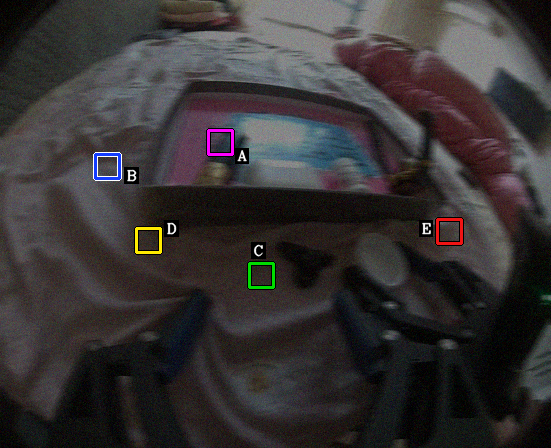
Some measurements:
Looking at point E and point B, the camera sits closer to point B.
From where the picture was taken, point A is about 6.3 inches away.
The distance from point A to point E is 11.4 inches.
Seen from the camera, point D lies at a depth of 4.8 inches.
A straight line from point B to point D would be 4.6 inches long.
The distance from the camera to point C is 5.3 inches.
